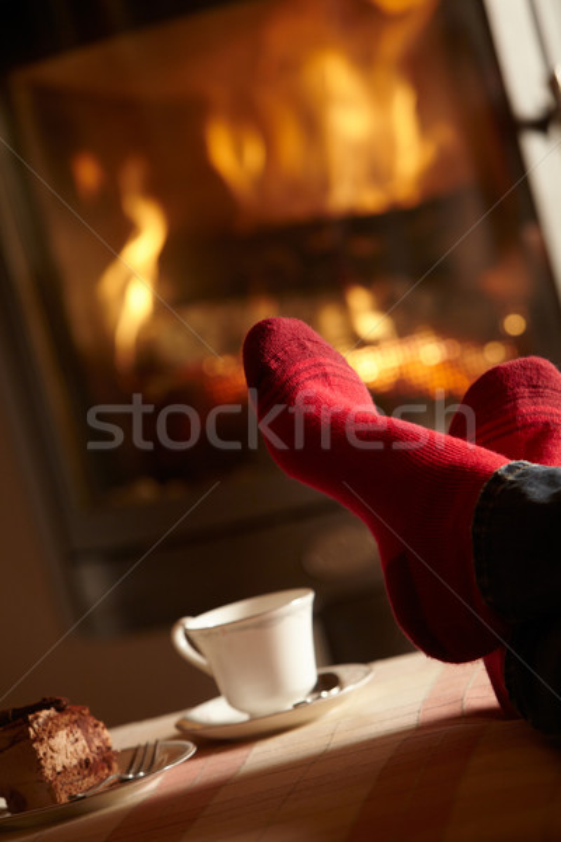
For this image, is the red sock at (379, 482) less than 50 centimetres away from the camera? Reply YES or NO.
NO

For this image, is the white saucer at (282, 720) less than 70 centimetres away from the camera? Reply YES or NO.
NO

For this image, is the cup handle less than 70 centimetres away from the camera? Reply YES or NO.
NO

